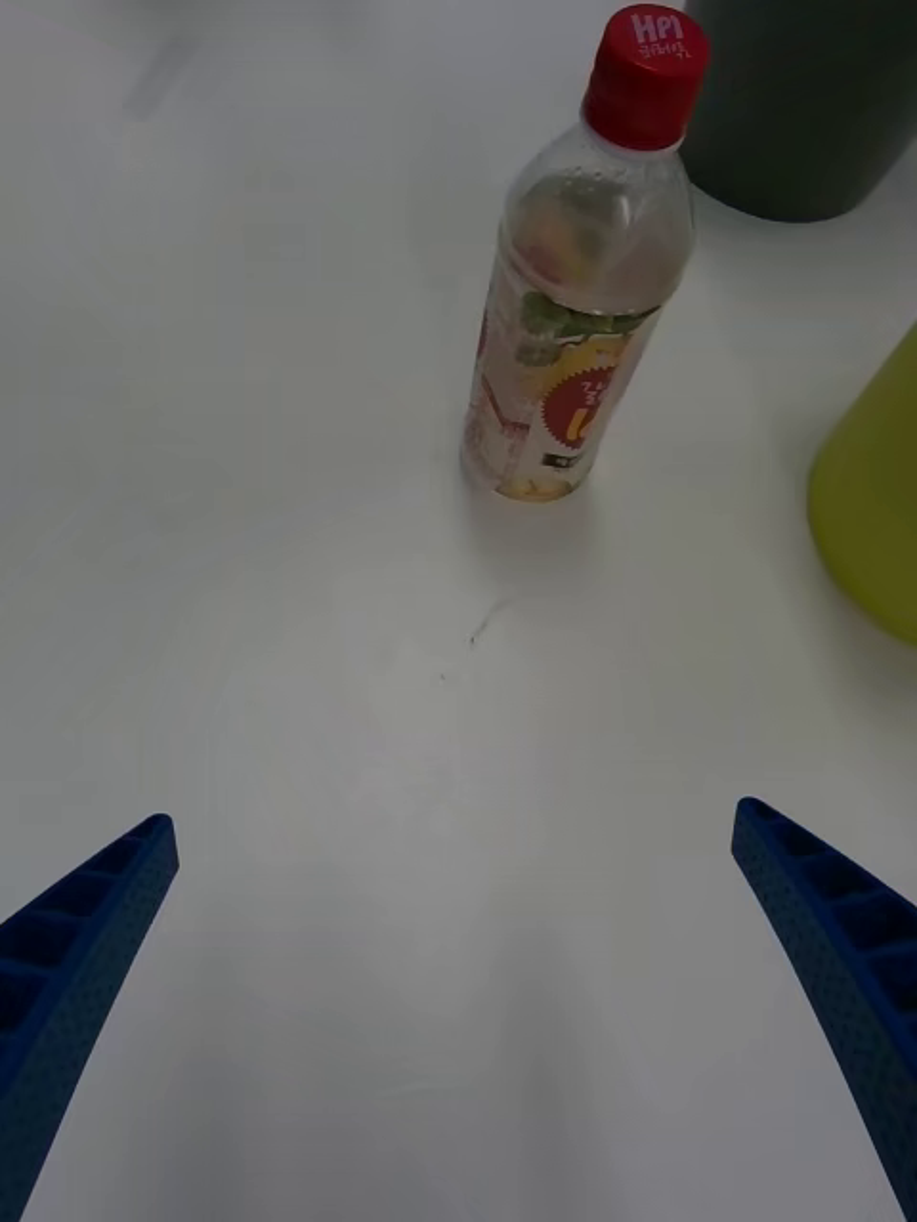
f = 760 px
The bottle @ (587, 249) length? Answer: Judging from the image, the bottle @ (587, 249) is about 19.8 cm long.
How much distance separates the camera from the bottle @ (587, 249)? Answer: The camera's distance to the bottle @ (587, 249) comes out to 24.0 cm.
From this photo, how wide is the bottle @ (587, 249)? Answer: The estimated width of the bottle @ (587, 249) is 6.2 cm.
